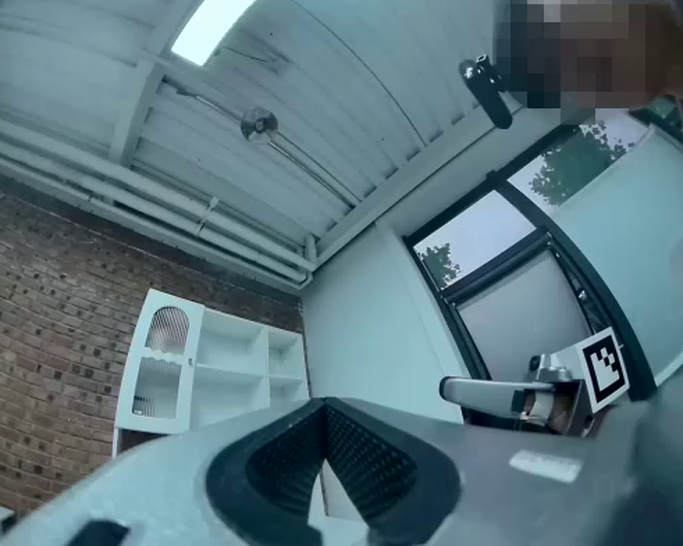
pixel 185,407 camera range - 62.1 centimeters
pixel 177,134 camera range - 107.5 centimeters
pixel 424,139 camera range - 153.9 centimeters
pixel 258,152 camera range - 137.2 centimeters
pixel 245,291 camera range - 164.7 centimeters
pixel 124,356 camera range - 70.0 centimeters
